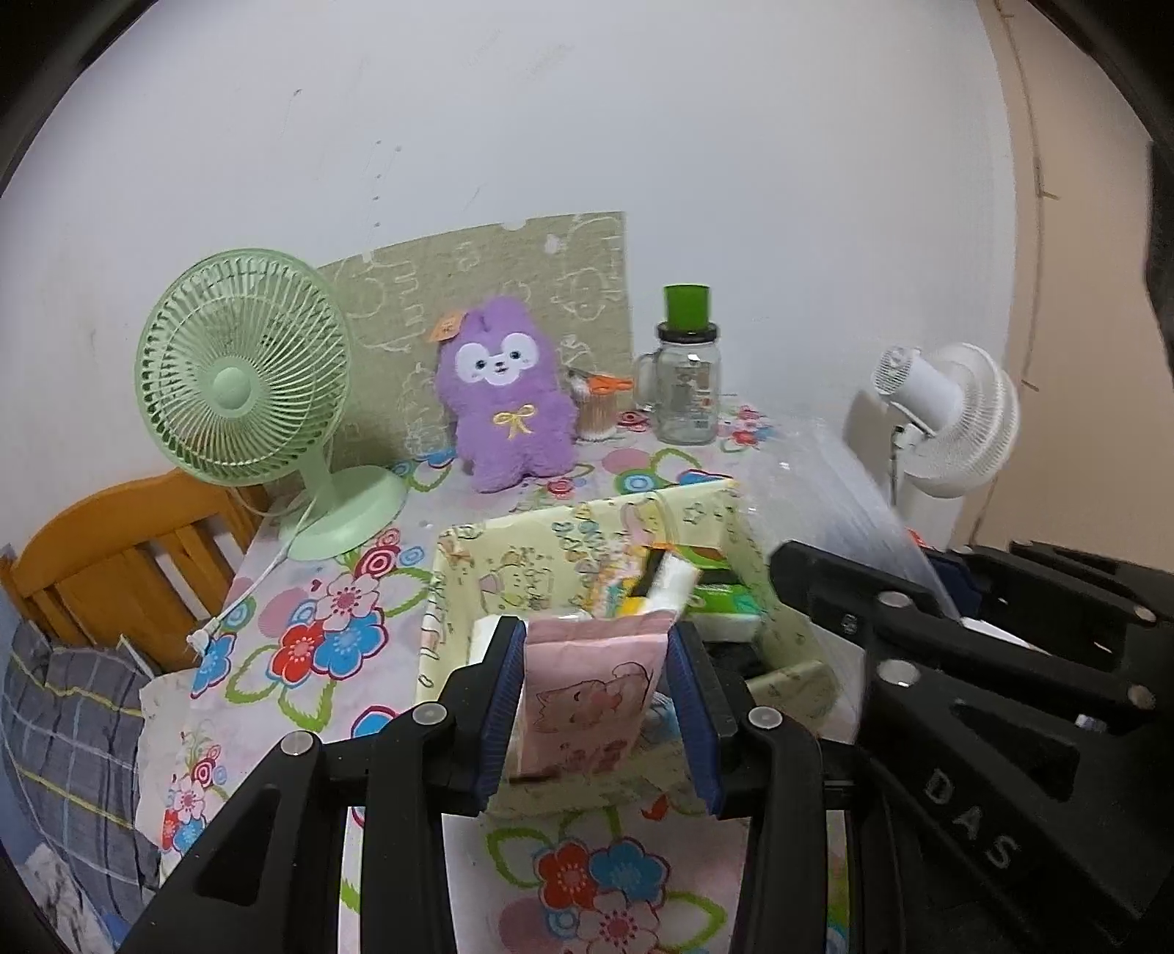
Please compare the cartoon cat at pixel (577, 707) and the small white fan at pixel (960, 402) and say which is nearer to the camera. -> The cartoon cat sits closer.
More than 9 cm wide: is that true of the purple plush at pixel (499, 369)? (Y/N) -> Y
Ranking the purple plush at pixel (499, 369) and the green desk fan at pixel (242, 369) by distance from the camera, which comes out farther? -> The purple plush is farther.
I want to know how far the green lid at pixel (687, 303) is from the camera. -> 17.3 in from the camera.
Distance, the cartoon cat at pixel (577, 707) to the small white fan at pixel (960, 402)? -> roughly 30.9 in
